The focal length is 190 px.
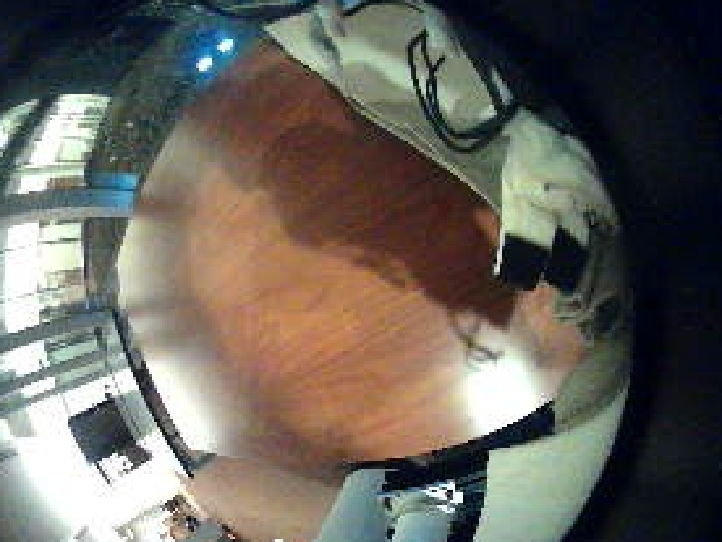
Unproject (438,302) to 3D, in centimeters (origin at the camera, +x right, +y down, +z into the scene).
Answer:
(6.1, 2.2, 15.6)

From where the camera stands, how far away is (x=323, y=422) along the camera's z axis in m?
0.17

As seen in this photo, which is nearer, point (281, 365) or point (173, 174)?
point (281, 365)

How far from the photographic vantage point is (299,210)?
6.98 inches

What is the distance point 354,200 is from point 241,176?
13.4cm

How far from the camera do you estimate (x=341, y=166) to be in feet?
0.56

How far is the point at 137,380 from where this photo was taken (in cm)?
31.5

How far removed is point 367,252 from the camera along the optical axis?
0.17 m

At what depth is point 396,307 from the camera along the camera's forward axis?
0.529ft

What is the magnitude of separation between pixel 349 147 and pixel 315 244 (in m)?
0.09

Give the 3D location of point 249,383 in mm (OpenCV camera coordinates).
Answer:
(-131, 138, 186)

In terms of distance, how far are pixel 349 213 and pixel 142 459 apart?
20.524 feet

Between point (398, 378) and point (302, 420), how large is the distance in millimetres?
122

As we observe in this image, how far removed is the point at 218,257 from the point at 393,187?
20.2 cm

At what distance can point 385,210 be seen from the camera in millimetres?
164

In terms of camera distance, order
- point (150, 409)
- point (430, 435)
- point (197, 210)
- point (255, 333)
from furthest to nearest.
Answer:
point (150, 409), point (197, 210), point (255, 333), point (430, 435)

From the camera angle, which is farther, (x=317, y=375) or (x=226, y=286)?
(x=226, y=286)

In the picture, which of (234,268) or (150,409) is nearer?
(234,268)

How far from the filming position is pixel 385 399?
0.521 ft

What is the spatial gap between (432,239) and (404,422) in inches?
6.29

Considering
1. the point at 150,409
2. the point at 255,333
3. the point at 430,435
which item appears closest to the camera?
the point at 430,435

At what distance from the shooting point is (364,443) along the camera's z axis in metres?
0.16

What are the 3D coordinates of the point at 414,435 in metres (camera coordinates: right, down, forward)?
(0.066, 0.149, 0.152)
